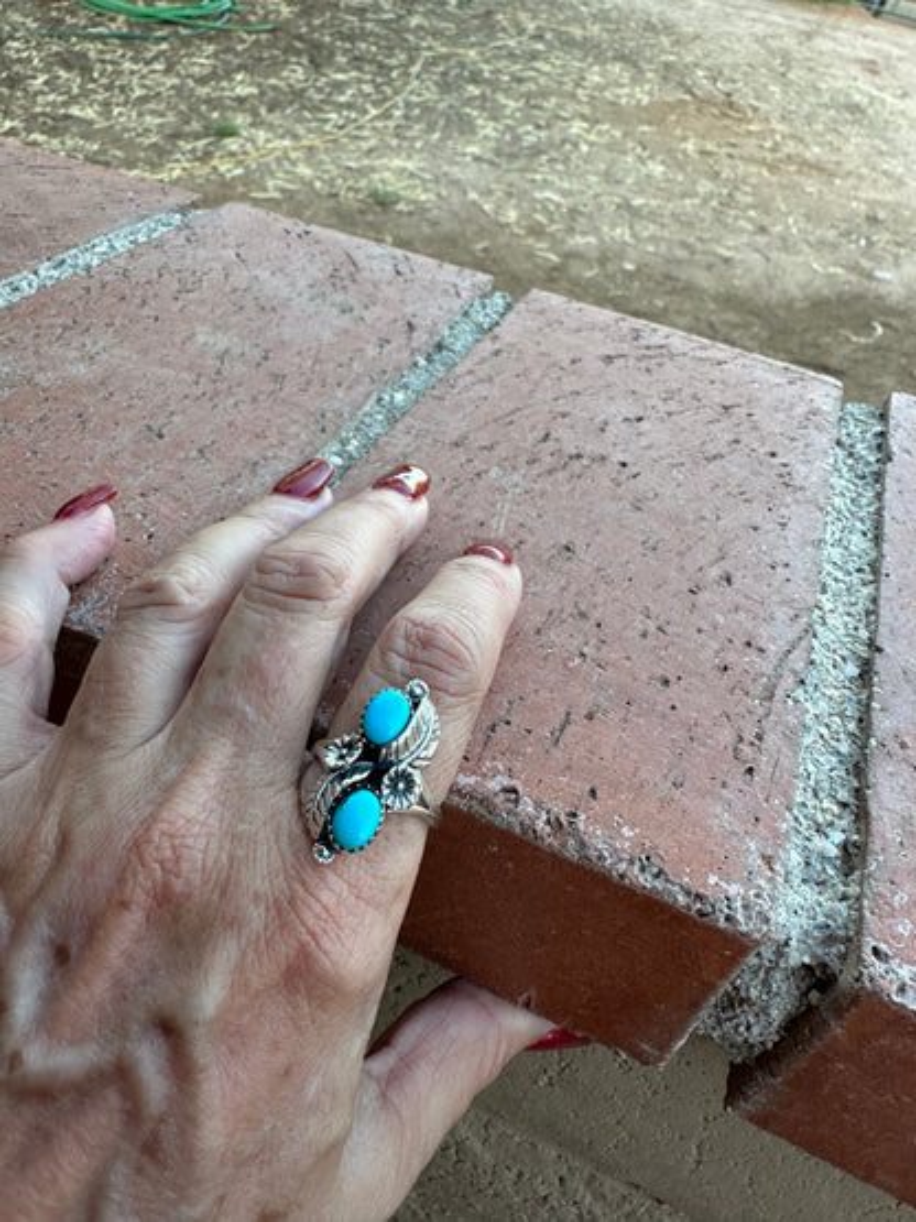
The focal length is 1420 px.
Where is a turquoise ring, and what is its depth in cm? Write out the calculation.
Pixel: (373, 771)
Edge pixels: (313, 855), (428, 688)
Span in pixels = sqrt((428 - 313)^2 + (855 - 688)^2) = 203 px
Actual span ≈ 3.6 cm
Distance = focal length * actual span / span in pixels = 1420 * 3.6 / 203 = 25.2 cm
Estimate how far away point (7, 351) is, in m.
0.34
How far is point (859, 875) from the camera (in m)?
0.26
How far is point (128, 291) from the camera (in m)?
0.36
